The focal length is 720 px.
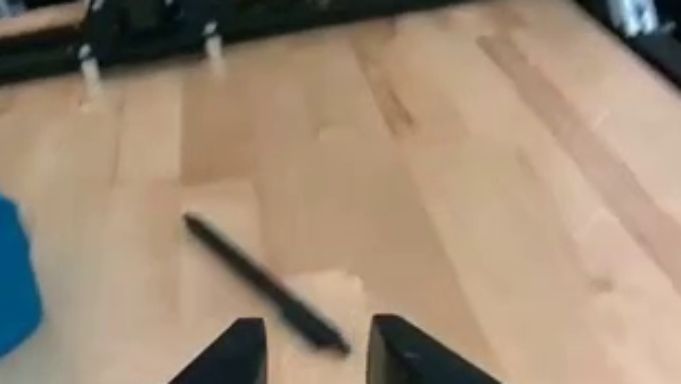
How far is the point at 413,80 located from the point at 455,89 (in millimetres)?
33

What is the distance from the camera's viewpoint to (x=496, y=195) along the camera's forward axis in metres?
0.420

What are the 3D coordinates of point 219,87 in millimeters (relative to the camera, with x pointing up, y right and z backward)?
(82, -97, -561)

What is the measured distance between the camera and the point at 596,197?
0.412 m

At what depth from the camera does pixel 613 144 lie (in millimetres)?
453

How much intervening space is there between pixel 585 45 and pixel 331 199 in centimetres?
25.6

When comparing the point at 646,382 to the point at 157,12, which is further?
the point at 157,12

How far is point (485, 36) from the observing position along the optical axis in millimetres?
589

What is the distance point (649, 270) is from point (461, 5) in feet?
1.135

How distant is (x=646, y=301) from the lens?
1.138ft

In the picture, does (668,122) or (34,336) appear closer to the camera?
(34,336)

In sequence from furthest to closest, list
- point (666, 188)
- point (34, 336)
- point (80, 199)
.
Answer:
point (80, 199) → point (666, 188) → point (34, 336)

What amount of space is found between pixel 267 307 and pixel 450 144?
6.89 inches

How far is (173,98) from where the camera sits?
0.554 m

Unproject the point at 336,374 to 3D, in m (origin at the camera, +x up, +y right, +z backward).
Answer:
(-0.082, -0.003, -0.322)

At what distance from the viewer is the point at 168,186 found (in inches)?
17.94

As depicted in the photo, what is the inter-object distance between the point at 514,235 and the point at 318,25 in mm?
313

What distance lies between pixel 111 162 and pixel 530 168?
27.5cm

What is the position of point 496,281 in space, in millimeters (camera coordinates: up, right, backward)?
(-45, 76, -364)

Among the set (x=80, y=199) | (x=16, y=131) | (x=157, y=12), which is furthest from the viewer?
(x=157, y=12)

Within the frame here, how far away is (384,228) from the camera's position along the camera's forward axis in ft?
1.322

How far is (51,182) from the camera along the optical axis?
1.543 ft

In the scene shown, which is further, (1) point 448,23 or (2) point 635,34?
(1) point 448,23
